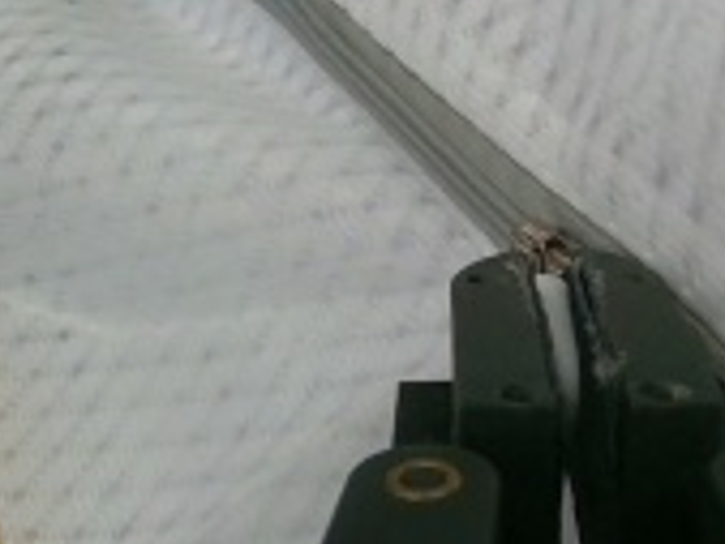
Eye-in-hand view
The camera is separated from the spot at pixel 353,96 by 16.5 cm.
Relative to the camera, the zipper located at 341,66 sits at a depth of 16.7 cm.
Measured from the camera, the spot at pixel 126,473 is 13.2 cm away.
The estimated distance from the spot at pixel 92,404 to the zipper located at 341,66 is 7.0 cm.
